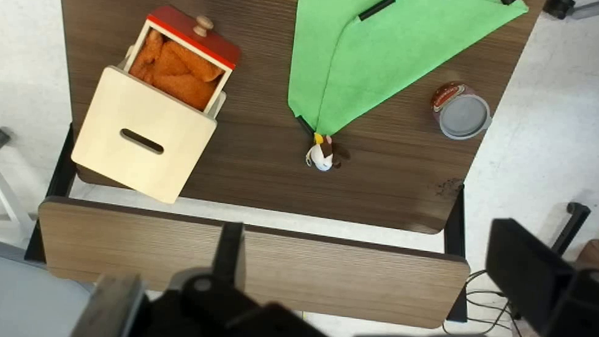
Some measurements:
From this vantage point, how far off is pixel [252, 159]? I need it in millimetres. 714 millimetres from the camera.
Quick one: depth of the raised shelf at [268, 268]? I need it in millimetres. Estimated at 659 millimetres.
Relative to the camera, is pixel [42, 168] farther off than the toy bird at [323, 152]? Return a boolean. true
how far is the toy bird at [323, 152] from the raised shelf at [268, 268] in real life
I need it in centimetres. Just about 19.0 centimetres.
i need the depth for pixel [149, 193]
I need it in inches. 25.4 inches, roughly.
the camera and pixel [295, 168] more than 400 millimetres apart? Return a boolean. true
